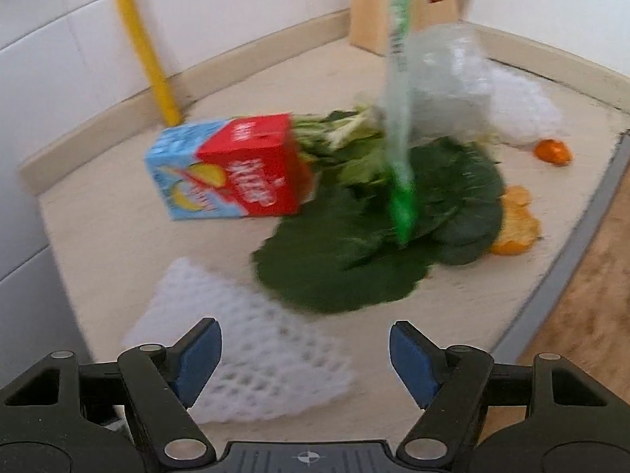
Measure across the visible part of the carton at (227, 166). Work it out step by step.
Real size ≈ 7.2 cm
Opposite edges: (224, 120), (232, 216)
Apparent size = √((232 − 224)² + (216 − 120)²) = 96 px
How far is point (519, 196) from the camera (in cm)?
27.5
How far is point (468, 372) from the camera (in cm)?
8.1
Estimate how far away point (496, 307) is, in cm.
22.2
